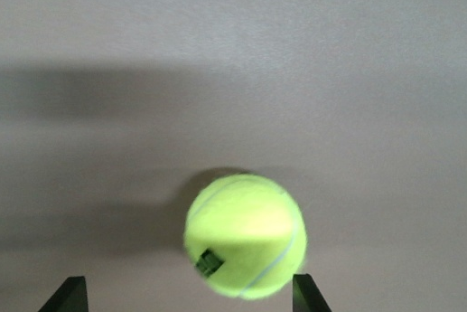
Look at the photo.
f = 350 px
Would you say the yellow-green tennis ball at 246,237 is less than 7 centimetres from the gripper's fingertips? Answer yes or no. Yes
